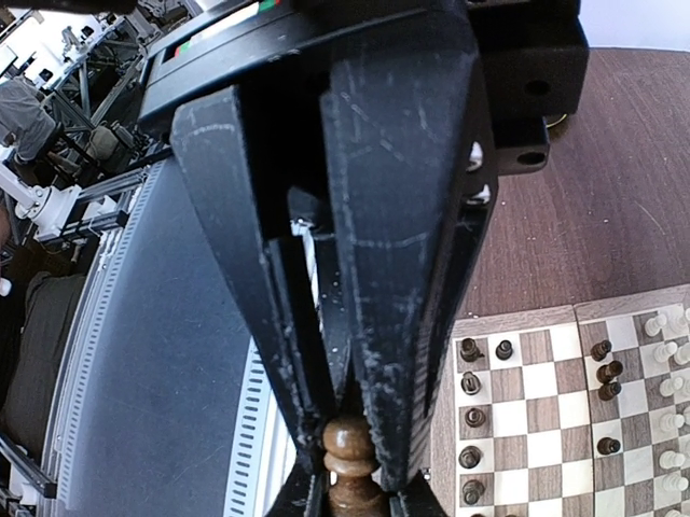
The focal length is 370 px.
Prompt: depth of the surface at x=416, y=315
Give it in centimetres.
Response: 5.1 cm

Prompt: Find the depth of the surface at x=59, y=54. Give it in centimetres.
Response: 241.1 cm

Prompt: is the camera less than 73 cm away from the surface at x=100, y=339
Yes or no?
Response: Yes

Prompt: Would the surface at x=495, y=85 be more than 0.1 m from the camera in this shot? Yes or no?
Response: No

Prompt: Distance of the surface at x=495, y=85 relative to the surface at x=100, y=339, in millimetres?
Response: 665 mm

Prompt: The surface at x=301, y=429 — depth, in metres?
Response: 0.065 m

